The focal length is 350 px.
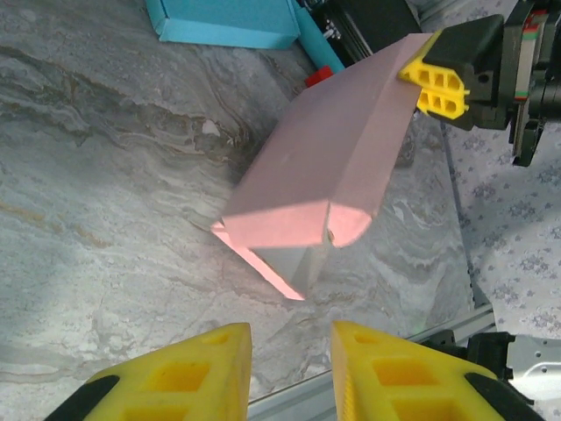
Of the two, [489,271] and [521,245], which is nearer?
[521,245]

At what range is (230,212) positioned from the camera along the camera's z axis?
0.311 m

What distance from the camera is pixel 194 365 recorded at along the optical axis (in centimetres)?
7.0

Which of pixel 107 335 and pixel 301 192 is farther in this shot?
pixel 107 335

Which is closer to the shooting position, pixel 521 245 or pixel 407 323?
pixel 407 323

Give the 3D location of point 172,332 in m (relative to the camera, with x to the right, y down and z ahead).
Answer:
(-0.103, 0.112, 0.314)

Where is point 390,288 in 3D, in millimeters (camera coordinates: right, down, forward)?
(166, 121, 538)

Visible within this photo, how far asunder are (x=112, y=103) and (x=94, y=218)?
110 millimetres

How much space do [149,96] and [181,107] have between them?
3.3 cm

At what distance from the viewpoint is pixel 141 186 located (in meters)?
0.321

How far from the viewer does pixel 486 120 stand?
0.224 m

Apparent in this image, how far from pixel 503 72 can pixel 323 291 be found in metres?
0.318

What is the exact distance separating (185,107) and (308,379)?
339 millimetres

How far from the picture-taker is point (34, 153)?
271 millimetres

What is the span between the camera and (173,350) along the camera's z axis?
73 millimetres

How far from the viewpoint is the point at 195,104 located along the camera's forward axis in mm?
376

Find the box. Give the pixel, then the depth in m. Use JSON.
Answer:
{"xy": [333, 167], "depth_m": 0.230}

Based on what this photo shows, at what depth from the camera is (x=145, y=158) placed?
0.328m
